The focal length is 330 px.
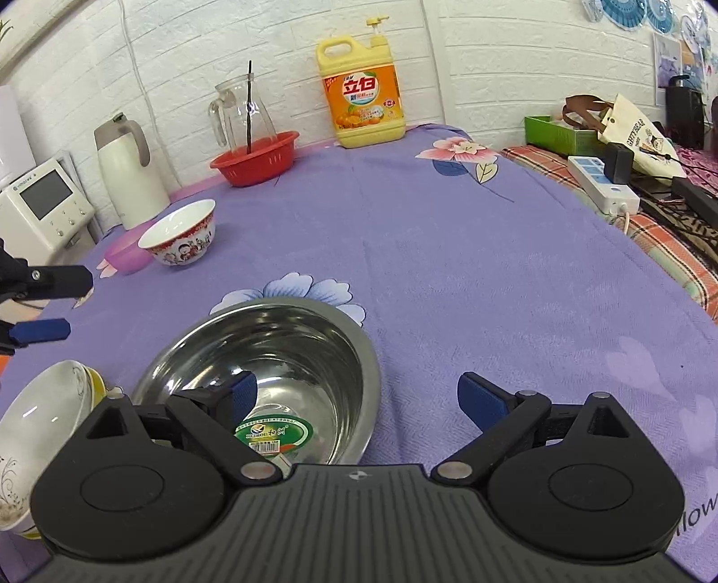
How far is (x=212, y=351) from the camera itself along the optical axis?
19.6 centimetres

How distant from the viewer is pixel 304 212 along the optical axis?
41.5cm

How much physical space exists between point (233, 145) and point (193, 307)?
40.2 centimetres

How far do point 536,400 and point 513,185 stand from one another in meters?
0.330

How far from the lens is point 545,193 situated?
31.8 centimetres

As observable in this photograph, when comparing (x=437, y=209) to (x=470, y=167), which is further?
(x=470, y=167)

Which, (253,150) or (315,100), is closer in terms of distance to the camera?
(253,150)

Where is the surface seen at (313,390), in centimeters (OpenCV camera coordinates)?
(-2.7, 5.9, 19.2)

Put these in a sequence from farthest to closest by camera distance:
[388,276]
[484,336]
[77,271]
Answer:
[388,276] > [484,336] > [77,271]

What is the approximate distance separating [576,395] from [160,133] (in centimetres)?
88.4

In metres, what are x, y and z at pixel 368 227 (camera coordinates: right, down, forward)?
(0.009, -0.066, 0.340)

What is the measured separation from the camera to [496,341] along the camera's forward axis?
0.628 ft

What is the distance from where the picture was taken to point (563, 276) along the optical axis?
21.8 centimetres

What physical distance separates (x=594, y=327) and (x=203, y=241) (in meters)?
0.396

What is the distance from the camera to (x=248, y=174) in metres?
0.564

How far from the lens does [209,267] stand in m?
0.357

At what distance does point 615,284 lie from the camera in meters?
0.197

